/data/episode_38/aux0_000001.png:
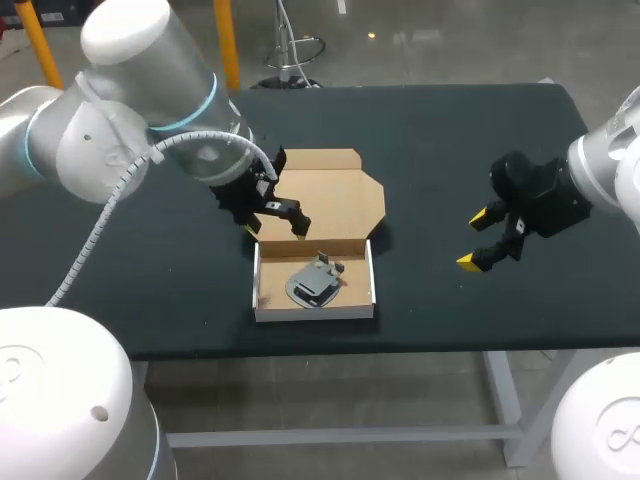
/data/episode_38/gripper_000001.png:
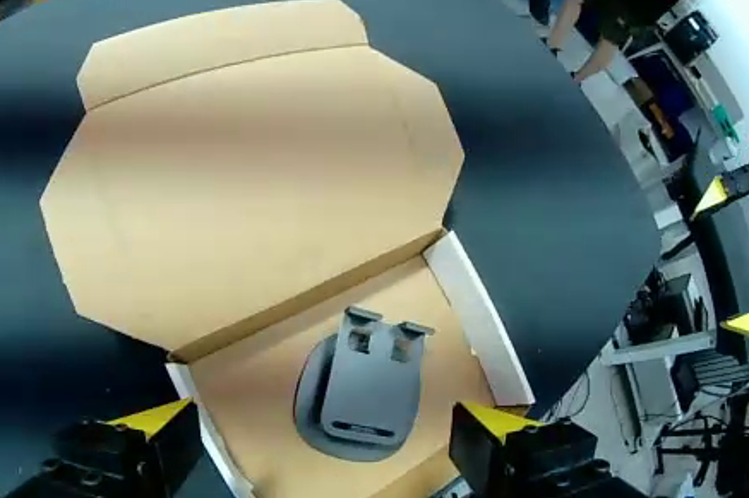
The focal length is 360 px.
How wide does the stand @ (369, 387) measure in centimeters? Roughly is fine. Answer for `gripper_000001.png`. 8 cm
